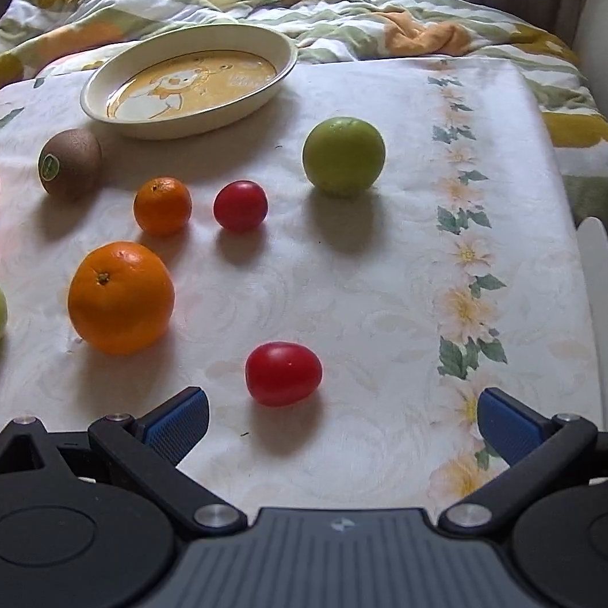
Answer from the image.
How wide do my fingers need to spread to hold the red tomato?
3.5cm
